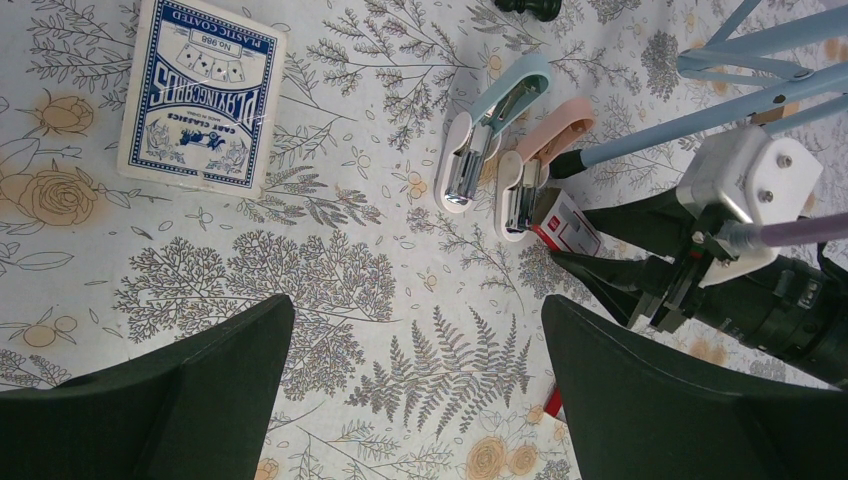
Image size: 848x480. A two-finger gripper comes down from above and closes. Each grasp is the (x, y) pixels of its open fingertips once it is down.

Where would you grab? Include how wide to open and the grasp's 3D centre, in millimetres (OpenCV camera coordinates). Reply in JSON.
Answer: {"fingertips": [[493, 203], [508, 62]], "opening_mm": 90, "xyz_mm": [48, -71, 274]}

